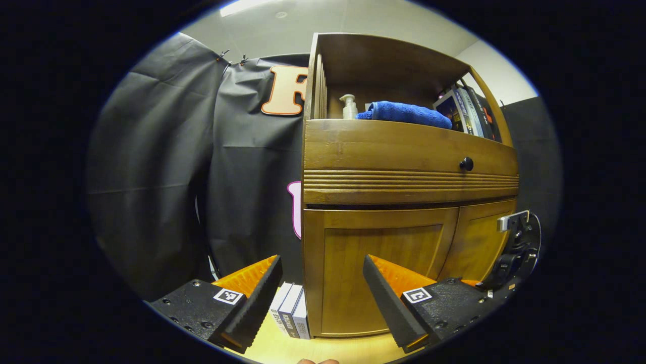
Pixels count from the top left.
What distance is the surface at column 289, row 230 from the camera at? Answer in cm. 58.5 cm.
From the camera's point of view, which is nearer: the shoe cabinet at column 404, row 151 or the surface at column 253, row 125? The shoe cabinet at column 404, row 151 is nearer.
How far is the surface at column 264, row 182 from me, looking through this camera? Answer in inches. Maybe 21.8 in.
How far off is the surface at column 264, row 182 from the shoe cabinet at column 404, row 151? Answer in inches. Around 18.6 in, point to point.
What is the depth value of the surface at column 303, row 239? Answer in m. Roughly 0.241 m.
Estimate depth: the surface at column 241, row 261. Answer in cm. I'd say 50.0 cm.
